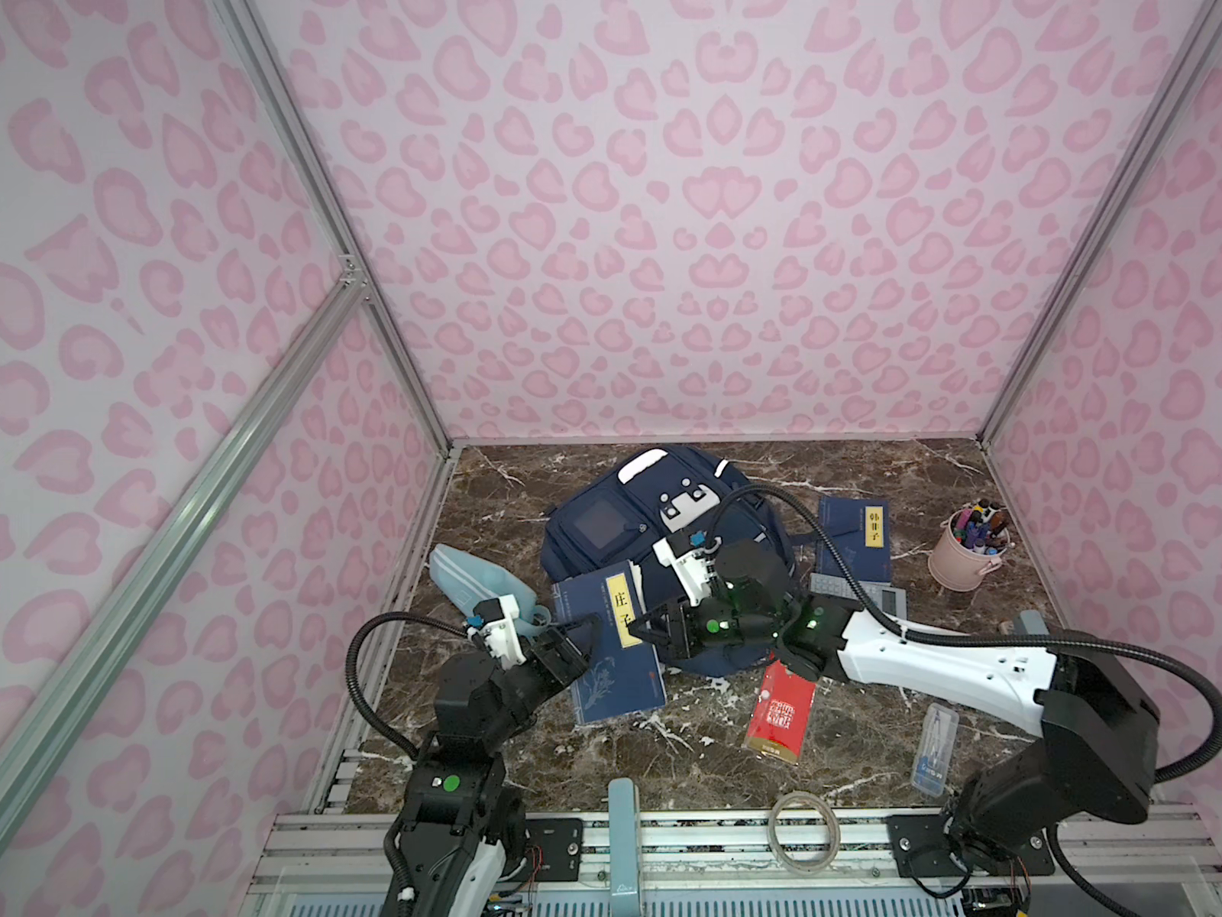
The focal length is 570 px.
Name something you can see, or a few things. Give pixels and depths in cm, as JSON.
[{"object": "clear plastic pen case", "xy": [933, 758], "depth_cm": 80.7}, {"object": "clear tape roll", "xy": [836, 832], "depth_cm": 74.2}, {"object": "teal ruler stand post", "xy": [625, 796], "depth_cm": 74.0}]
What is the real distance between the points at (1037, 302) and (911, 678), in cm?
83.1
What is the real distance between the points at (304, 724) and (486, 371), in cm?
67.0
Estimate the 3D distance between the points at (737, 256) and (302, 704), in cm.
97.0
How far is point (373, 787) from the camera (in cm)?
80.6
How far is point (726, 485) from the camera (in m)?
1.084
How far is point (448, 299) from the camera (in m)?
1.016
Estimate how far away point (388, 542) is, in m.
1.086
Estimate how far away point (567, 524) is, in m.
1.020
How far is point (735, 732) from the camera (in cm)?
85.0
